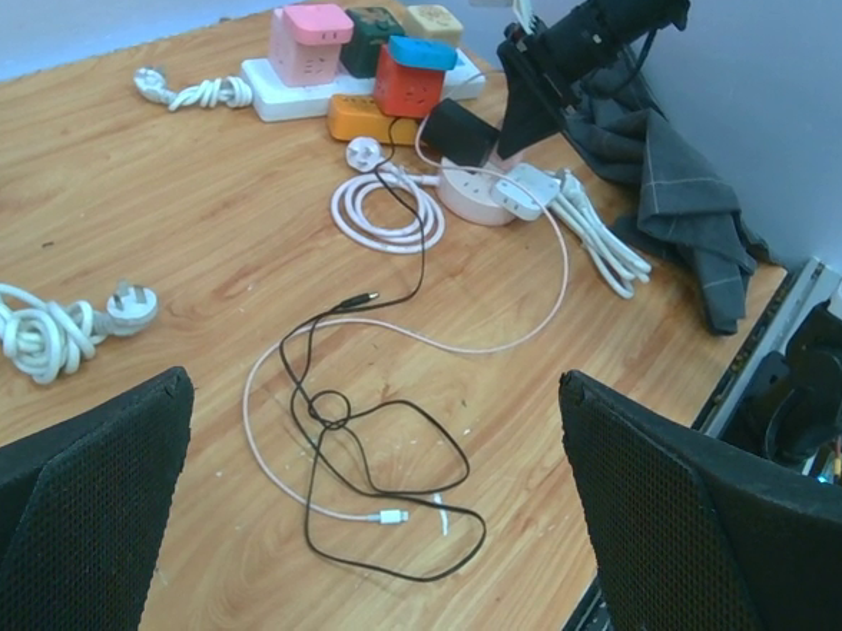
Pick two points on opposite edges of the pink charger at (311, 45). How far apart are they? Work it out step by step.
Actual span: about 8.1 cm
Edges: (311, 5), (311, 85)
Span in pixels = 85 - 5 = 80 px
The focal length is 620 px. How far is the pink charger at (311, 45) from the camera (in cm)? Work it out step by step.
Depth = focal length * actual span / span in pixels = 620 * 8.1 / 80 = 62.8 cm
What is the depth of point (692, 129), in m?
0.786
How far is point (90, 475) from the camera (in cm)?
9.5
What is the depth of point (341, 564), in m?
0.412
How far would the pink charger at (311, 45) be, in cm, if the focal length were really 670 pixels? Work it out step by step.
Depth = focal length * actual span / span in pixels = 670 * 8.1 / 80 = 67.8 cm
